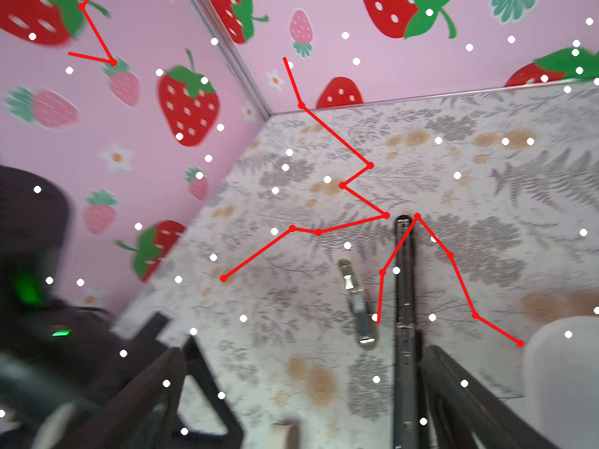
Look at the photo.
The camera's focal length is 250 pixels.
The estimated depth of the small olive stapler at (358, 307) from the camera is 32.1 centimetres.
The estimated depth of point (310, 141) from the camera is 62.8 centimetres.
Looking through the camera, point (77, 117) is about 52.1 centimetres away.
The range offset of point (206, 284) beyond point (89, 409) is 37.9 centimetres.
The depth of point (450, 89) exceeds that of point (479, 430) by 43.7 centimetres.
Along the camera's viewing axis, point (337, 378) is 30.9 centimetres out.
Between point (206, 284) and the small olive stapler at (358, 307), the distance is 32.5 centimetres.
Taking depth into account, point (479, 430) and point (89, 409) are 17.5 centimetres apart.
